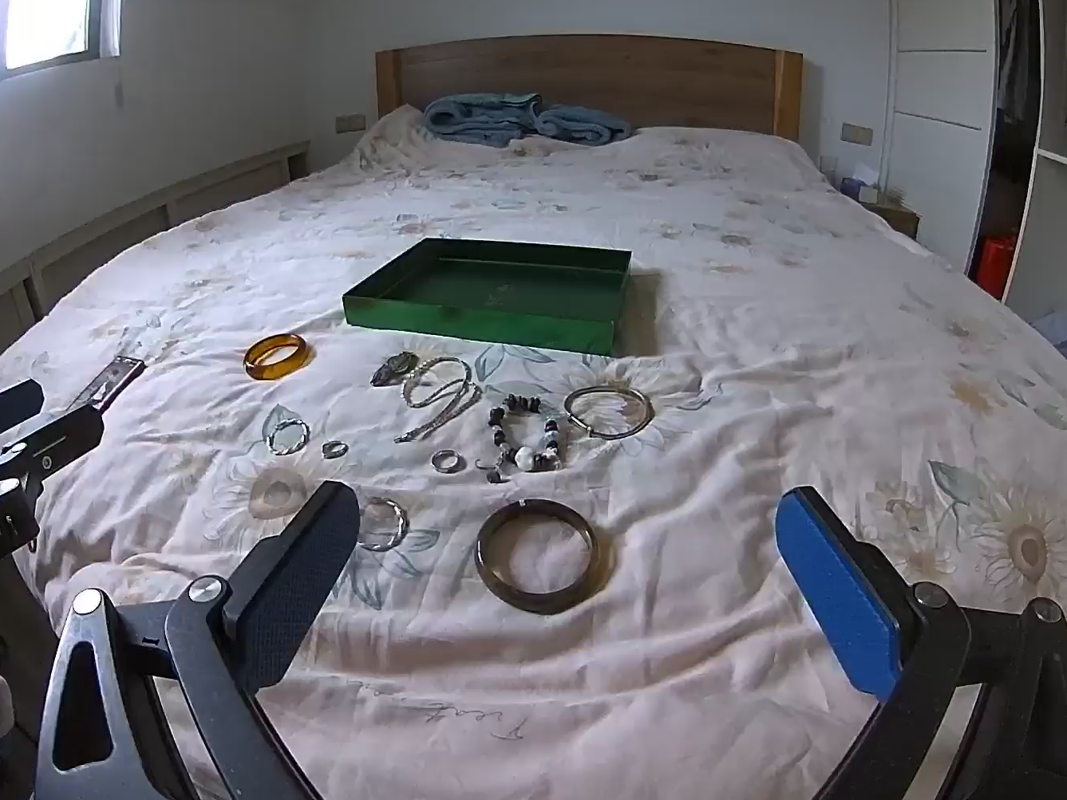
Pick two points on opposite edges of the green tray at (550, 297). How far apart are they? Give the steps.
Real span ≈ 30.9 cm
Opposite edges: (370, 275), (622, 303)
Span in the image = sqrt((622 - 370)^2 + (303 - 275)^2) = 254 px
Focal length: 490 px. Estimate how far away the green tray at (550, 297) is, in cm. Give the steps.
Depth = focal length * real span / span in the image = 490 * 30.9 / 254 = 59.6 cm
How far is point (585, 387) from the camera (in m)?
0.425
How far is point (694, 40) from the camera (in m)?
1.714
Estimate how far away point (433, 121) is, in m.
1.632
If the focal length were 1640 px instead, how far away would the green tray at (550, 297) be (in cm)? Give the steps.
Depth = focal length * real span / span in the image = 1640 * 30.9 / 254 = 199.5 cm
